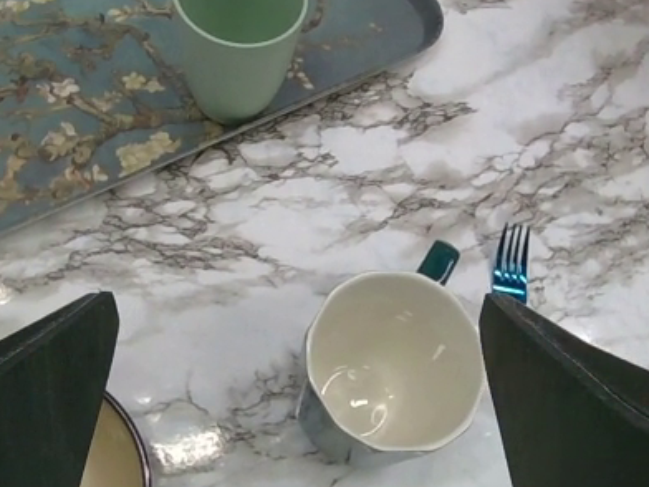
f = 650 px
For my depth test, please say which of point (512, 83) and point (191, 453) is the farther object. -> point (512, 83)
For my depth test, please say which of point (37, 168) and point (537, 55) is the farther object. -> point (537, 55)
For my depth test, please say which of point (535, 259) and point (76, 486) is the farther object. -> point (535, 259)
Quick one: depth of point (181, 81)? Report lengths in m. Digits only. -> 0.463
Work out how far point (512, 83) is from point (76, 486). Report lengths in m. Digits only. -> 0.469
Point (537, 55) to point (535, 259), how far? Report lengths in m. Digits only. -> 0.188
